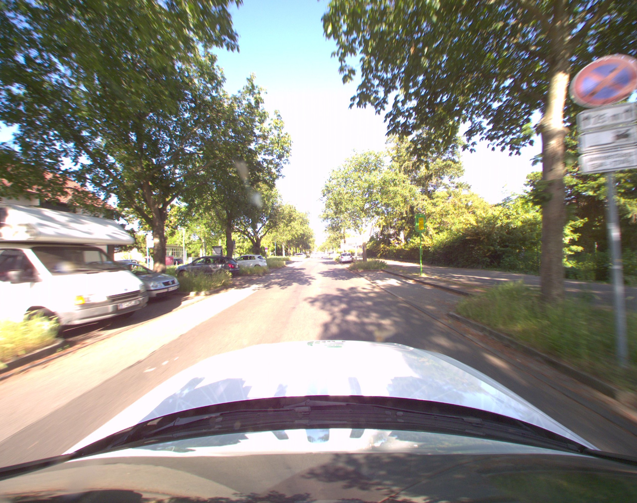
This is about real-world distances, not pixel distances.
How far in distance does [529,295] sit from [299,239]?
60.7m

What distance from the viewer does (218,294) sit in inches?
398

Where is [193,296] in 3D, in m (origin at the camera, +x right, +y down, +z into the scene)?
(-5.07, 1.80, 9.30)

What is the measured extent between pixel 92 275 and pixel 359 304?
6481 millimetres

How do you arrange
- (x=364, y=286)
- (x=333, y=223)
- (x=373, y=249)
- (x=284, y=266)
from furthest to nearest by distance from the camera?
(x=373, y=249), (x=333, y=223), (x=284, y=266), (x=364, y=286)

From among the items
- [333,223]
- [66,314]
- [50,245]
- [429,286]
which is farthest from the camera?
[333,223]

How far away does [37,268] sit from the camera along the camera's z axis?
5.40 meters

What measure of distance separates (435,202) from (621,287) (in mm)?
16093

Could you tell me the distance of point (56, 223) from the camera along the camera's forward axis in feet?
16.2

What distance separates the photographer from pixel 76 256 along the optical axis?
632 cm

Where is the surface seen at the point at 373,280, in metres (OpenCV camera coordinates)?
(2.68, 1.62, 12.73)

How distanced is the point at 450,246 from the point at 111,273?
1838 centimetres

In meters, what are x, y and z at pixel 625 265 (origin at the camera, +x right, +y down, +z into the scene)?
(10.48, 0.52, 8.27)

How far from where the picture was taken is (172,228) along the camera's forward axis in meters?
11.8

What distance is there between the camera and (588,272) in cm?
844

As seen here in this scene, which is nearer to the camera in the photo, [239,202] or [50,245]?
[50,245]

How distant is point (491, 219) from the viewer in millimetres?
14840

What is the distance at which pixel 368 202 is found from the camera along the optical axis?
2153 centimetres

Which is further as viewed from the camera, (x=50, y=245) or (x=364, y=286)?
(x=364, y=286)

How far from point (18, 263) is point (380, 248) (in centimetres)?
3575

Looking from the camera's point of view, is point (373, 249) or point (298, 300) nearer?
point (298, 300)

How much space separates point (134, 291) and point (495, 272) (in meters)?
14.6

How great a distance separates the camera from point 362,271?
18799 millimetres
